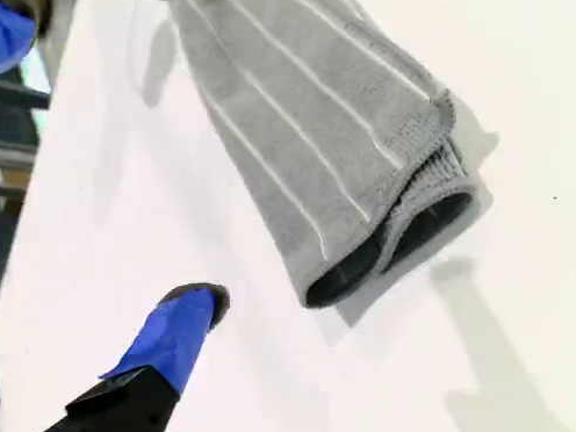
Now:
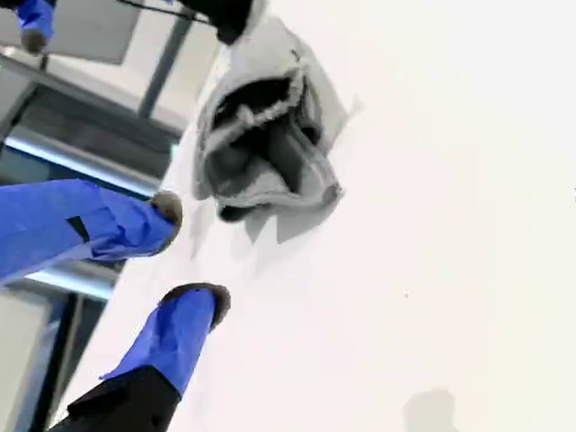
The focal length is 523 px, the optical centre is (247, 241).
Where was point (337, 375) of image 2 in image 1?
[438, 274]
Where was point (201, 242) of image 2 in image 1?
[171, 131]
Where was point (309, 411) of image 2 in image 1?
[407, 309]
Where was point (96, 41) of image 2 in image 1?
out of view
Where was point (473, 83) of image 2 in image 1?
out of view
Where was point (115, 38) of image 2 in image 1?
out of view
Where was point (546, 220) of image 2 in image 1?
out of view
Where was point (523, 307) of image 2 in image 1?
out of view
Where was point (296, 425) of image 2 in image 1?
[392, 322]
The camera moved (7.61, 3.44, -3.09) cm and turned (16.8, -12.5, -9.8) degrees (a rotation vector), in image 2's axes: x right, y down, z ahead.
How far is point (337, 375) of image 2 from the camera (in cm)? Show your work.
Match in image 1: (438, 274)
Lens distortion: small
With the camera's turn undone = (438, 274) rotated by (-16.8, 12.5, 9.8) degrees = (578, 501)
Disparity in x = 578 - 337 = 241 px
Pixels from centre = 578 - 247 = 331 px
Depth = (focal length * move right - pixels from centre * move ahead) / disparity = (523 * 7.61 - 331 * (-3.09)) / 241 = (3980.03 - (-1022.79)) / 241 = 5002.82 / 241 = 20.8 cm
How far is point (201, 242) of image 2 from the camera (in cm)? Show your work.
Match in image 1: (171, 131)
Lens distortion: small
With the camera's turn undone = (171, 131) rotated by (-16.8, 12.5, 9.8) degrees = (293, 285)
Disparity in x = 293 - 201 = 92 px
Pixels from centre = 293 - 247 = 46 px
Depth = (focal length * move right - pixels from centre * move ahead) / disparity = (523 * 7.61 - 46 * (-3.09)) / 92 = (3980.03 - (-142.14)) / 92 = 4122.17 / 92 = 44.8 cm
